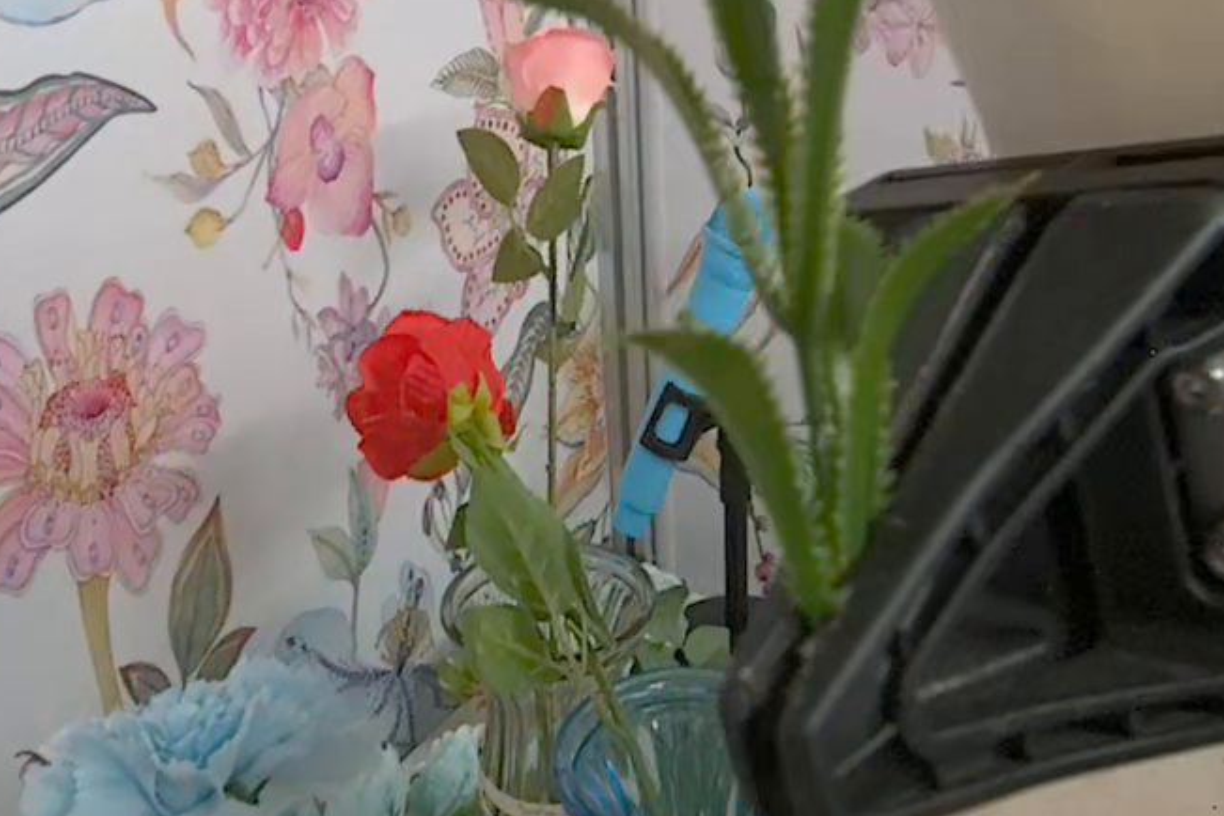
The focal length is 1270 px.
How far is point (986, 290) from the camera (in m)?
0.158
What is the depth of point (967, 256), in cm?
16.2
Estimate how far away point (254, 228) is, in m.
0.671
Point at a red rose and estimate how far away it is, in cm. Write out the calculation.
Pixel: (429, 363)
Endpoints: (352, 424), (496, 364)
Apparent span = √((496 − 352)² + (424 − 364)²) = 156 px
Physical span ≈ 6.8 cm
Distance = focal length × physical span ÷ apparent span = 1270 × 6.8 ÷ 156 = 55.4 cm
